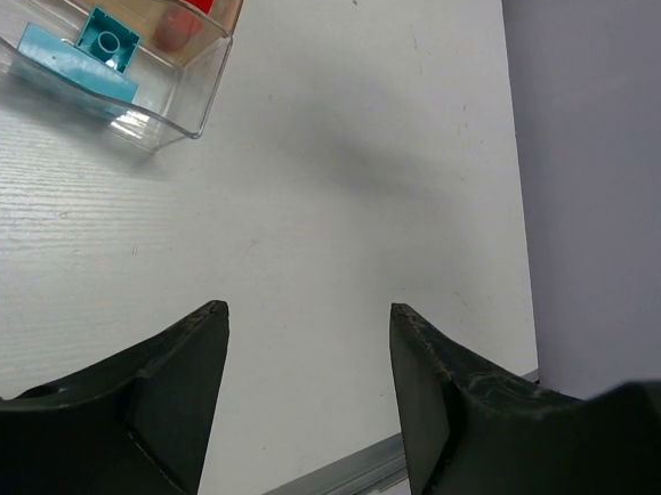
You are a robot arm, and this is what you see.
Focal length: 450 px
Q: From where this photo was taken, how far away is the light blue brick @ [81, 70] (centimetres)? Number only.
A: 26.7
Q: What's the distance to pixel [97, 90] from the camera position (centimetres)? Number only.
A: 27.2
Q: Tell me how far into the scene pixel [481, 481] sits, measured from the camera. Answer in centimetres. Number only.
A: 6.4
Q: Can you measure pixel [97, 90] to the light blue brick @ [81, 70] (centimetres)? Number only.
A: 1.4
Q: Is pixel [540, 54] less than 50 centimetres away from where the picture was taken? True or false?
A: False.
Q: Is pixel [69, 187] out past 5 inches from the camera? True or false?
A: True.
